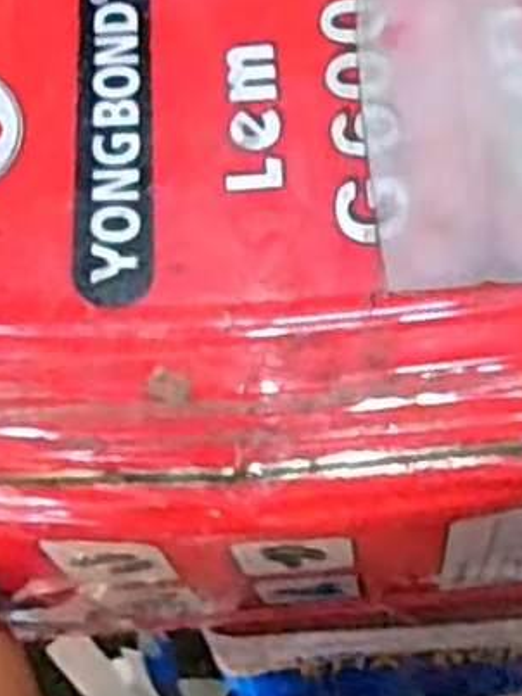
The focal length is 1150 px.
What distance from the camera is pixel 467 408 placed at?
348 millimetres

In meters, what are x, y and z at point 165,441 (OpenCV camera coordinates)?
(-0.029, 0.028, 0.351)

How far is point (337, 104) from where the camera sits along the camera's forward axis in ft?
1.331

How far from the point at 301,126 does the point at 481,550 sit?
204 mm

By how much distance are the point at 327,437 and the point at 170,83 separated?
0.148m

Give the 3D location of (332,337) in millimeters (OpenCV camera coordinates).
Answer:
(23, -3, 369)

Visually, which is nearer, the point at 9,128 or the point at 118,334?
the point at 118,334

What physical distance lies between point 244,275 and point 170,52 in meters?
0.095

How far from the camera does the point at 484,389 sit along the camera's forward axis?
1.147ft

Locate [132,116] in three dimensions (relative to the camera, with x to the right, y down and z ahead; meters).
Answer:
(-0.045, -0.082, 0.410)

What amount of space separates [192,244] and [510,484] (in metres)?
0.133

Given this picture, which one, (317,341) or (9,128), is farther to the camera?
(9,128)

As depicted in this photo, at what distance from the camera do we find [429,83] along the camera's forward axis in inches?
15.88

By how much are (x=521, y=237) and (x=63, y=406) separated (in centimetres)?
15.6

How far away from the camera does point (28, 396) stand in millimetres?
354

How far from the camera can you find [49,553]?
0.385 metres

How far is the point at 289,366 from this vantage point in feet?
1.196

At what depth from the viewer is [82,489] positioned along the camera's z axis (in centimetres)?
35.0

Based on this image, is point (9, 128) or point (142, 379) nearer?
point (142, 379)

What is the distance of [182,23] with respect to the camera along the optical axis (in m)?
0.424

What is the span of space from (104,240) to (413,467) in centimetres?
12.9
